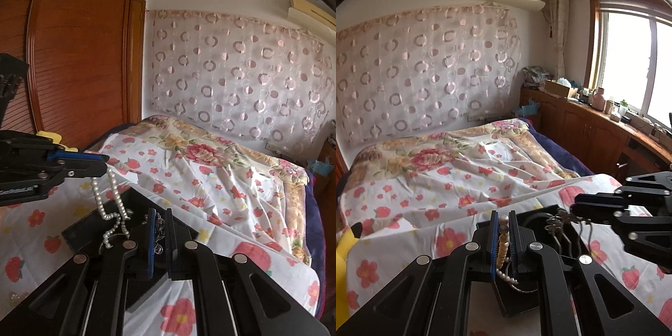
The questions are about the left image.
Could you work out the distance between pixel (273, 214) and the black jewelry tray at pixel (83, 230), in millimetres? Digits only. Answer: 729
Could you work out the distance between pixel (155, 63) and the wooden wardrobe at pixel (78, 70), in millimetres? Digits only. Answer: 1416
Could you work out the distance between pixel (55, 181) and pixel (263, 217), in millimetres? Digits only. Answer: 729
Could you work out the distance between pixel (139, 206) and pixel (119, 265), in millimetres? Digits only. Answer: 176
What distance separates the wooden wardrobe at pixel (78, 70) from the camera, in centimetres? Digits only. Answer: 68.7
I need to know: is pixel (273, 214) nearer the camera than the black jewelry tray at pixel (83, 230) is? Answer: no
